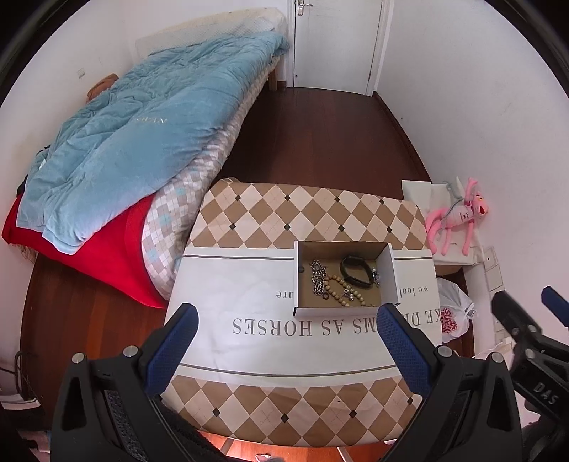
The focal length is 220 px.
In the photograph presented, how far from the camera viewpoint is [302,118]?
5.034 feet

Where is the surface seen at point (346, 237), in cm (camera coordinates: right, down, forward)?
(13.2, -0.9, 46.5)

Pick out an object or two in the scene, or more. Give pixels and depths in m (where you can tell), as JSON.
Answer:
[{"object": "tan wooden bead bracelet", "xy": [343, 290]}, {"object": "black oval band", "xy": [355, 269]}, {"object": "silver metal chain", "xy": [318, 275]}, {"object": "checkered cloth-covered tabletop", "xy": [284, 355], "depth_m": 0.345}]

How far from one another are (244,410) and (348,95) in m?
2.527

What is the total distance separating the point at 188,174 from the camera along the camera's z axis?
1.772 ft

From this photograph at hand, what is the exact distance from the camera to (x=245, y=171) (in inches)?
47.70

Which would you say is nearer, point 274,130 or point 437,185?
point 437,185

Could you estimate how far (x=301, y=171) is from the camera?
47.90 inches

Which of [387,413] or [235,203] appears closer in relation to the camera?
[387,413]

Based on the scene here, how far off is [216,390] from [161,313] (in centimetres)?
63.7

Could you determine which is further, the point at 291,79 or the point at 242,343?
the point at 291,79

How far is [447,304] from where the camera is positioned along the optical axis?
2.161 ft

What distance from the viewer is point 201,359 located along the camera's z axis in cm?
33.3

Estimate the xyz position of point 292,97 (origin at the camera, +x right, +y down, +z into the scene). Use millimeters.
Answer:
(61, -1361, 1748)

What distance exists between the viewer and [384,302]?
1.233ft

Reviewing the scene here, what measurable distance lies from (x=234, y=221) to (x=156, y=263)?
0.687ft

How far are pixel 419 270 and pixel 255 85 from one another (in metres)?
1.160

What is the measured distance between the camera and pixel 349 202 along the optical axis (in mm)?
515
